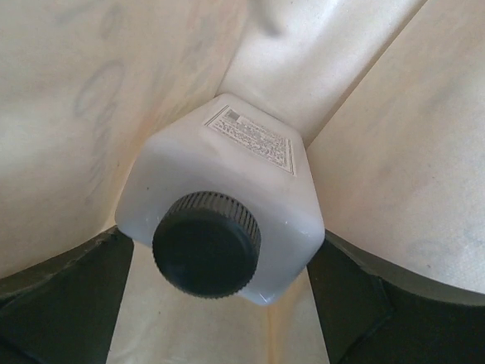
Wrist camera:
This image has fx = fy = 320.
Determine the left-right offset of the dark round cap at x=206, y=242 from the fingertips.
Measured sideways from the fingers, the position of the dark round cap at x=206, y=242 is 0.1 inches to the left.
